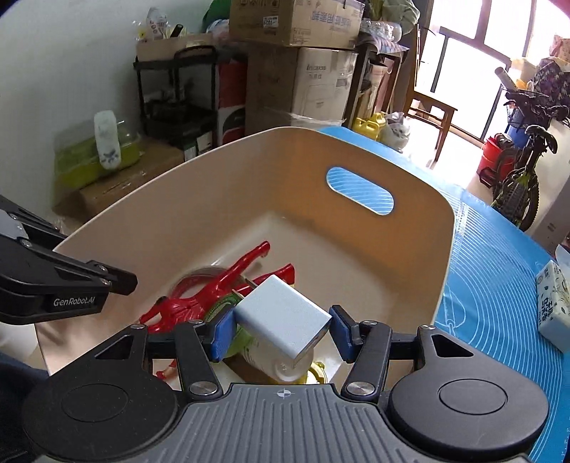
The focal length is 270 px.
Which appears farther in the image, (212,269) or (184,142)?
(184,142)

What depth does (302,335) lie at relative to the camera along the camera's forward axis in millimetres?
122

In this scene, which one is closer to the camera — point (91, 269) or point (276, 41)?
point (91, 269)

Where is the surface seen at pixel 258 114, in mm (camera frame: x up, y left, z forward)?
(539, 103, 952)

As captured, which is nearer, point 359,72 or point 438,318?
point 438,318

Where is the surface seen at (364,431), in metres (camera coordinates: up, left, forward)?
(-0.037, -0.016, 0.044)

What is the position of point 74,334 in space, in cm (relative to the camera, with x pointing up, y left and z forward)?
(-5.8, 14.6, 13.6)

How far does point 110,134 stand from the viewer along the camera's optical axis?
656mm

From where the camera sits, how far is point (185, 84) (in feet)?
3.122

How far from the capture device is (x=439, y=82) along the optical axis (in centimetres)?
211.9

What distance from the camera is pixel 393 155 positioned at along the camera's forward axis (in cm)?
52.4

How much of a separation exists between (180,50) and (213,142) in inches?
17.87

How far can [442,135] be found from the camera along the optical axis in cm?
152.1

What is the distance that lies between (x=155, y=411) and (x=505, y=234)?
580mm

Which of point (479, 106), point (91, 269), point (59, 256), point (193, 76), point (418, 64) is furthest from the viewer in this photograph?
point (479, 106)

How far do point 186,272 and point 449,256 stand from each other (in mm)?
234

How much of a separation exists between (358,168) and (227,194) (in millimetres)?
137

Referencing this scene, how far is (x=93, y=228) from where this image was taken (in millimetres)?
148

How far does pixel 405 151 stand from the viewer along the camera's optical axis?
1.626m

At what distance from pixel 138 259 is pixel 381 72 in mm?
1640

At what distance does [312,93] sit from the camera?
2.808 feet

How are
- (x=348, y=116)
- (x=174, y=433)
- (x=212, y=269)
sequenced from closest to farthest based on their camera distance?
(x=174, y=433), (x=212, y=269), (x=348, y=116)

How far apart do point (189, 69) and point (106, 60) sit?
14.82 inches
